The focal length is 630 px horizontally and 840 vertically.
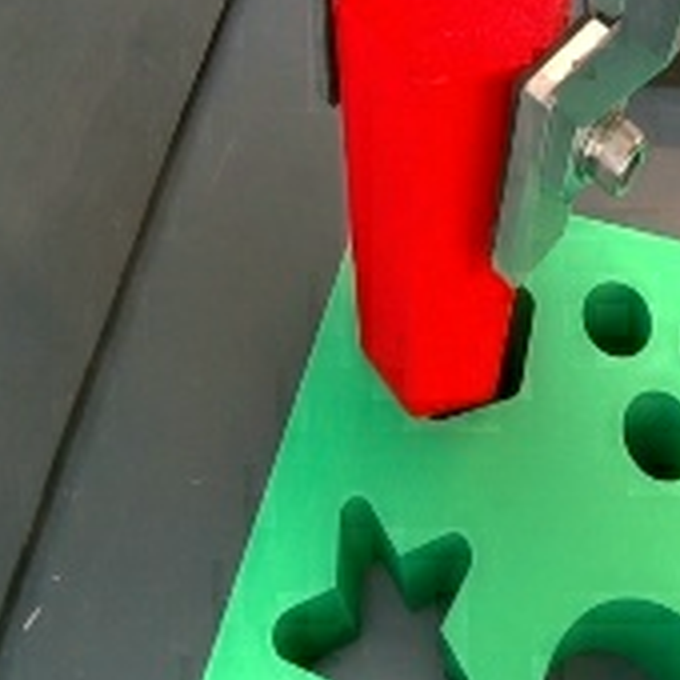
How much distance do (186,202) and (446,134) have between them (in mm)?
222

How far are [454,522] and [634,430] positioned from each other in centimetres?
6.5

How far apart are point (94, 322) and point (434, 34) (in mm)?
212

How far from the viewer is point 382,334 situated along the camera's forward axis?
0.17 metres

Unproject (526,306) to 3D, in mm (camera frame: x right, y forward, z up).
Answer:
(63, 209, 9)

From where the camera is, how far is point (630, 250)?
0.675 feet

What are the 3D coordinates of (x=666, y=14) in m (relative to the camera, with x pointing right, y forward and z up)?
(0.048, 0.086, 0.036)

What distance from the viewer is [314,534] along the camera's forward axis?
0.19m

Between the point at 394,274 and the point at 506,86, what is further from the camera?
the point at 394,274

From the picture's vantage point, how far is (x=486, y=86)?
0.11 meters

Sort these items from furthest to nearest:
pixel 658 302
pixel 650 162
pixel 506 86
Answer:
pixel 650 162 > pixel 658 302 > pixel 506 86

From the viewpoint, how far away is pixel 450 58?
0.11m

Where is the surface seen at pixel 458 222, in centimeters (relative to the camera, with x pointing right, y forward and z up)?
(2.5, 13.2, 1.9)

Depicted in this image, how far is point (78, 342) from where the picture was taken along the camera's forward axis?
0.27 meters

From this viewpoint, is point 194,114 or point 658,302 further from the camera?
point 194,114

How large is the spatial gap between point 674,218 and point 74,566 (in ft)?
0.89

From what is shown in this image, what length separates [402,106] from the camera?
0.11m

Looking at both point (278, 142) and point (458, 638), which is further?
point (278, 142)

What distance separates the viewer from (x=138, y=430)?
0.27 meters

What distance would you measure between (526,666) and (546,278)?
0.09m

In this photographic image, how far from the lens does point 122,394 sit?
10.84 inches

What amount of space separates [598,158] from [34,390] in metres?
0.23

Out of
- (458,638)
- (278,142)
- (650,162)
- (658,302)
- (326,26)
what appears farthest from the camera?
(278,142)
